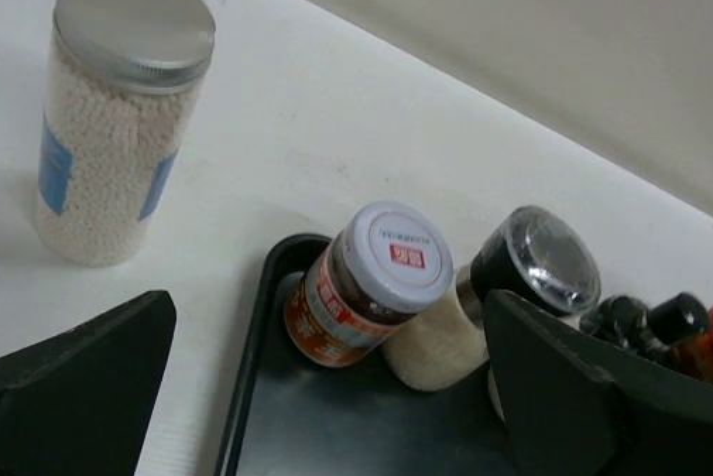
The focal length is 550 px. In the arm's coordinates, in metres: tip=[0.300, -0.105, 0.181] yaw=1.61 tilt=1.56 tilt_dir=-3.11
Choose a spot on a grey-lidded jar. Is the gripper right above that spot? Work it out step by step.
Grey-lidded jar: at (133, 30)
Where the gripper would land: (164, 467)
Gap right in the picture: about -0.073 m
Gap up in the picture: about 0.104 m
Picture right, in the arm's axes = (cos(yaw), sin(yaw)) = (cos(1.61), sin(1.61)) = (-0.039, 0.999)
Picture up, in the arm's axes = (-sin(yaw), cos(yaw)) = (-0.999, -0.039)
Move = gap right * picture right + gap up * picture up = -0.073 * (-0.039, 0.999) + 0.104 * (-0.999, -0.039) = (-0.101, -0.077) m
Goal = tip + move = (0.300, -0.105) + (-0.101, -0.077) = (0.199, -0.182) m
Length of the move = sqrt((-0.101)^2 + (-0.077)^2) = 0.127 m
Lined up (within 0.02 m)? 0.127 >= 0.02, so no
